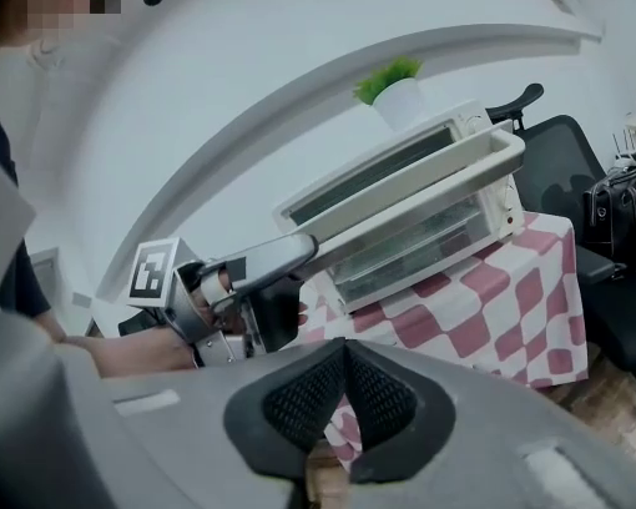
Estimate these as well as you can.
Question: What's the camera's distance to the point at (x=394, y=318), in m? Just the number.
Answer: 0.296

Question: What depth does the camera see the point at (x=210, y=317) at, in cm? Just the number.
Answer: 13.9

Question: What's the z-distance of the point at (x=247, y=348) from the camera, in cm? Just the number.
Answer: 15.3

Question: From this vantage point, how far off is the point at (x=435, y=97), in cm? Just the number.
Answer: 60.4

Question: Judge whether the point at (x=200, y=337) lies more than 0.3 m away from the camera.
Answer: no

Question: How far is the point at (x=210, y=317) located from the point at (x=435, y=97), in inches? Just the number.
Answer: 42.5

